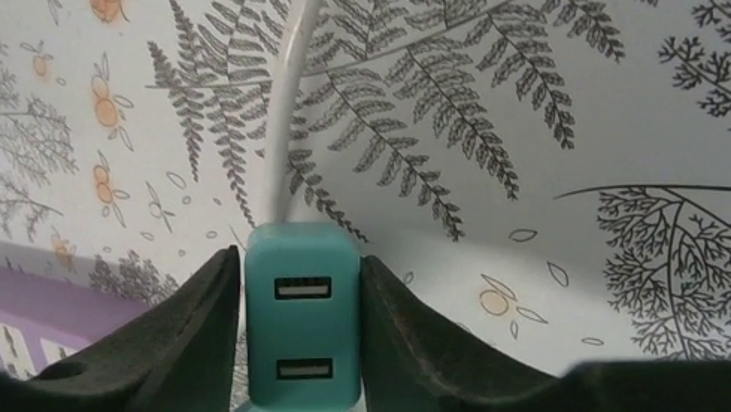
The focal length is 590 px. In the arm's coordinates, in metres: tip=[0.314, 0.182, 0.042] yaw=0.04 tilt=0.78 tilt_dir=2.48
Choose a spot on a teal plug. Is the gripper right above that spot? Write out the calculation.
Teal plug: at (303, 266)
Going straight down, the gripper lands at: (358, 226)
Error right in the image ≈ 0.012 m (measured in the arm's xy plane; from this camera angle, the point appears left of the landing spot)
Error up in the image ≈ 0.011 m (measured in the arm's xy plane; from this camera angle, the point appears below the landing spot)
Image right, in the arm's axes = (cos(yaw), sin(yaw)) = (cos(0.04), sin(0.04)) = (0.999, 0.040)
Image up, in the arm's axes = (-sin(yaw), cos(yaw)) = (-0.040, 0.999)
Move = error right × image right + error up × image up = 0.012 × (0.999, 0.040) + 0.011 × (-0.040, 0.999) = (0.012, 0.011) m
Target = tip + move = (0.314, 0.182) + (0.012, 0.011) = (0.326, 0.193) m
Distance to move = √(0.012² + 0.011²) = 0.016 m
Lined up (within 0.02 m)? 0.016 < 0.02, so yes
